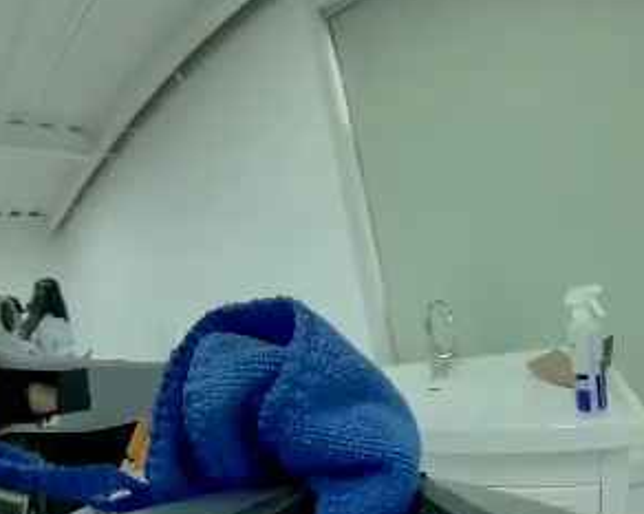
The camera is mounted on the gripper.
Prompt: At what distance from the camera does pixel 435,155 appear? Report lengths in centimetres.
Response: Roughly 124.2 centimetres from the viewpoint.

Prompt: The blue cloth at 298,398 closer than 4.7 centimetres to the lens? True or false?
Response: False

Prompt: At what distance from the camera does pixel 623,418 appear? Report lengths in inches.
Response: I'd say 14.6 inches.

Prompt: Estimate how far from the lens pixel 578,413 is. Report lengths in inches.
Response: Its depth is about 17.8 inches.

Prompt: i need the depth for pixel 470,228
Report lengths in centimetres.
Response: I'd estimate 115.5 centimetres.

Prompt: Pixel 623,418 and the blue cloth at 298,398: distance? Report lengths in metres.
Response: About 0.611 metres.

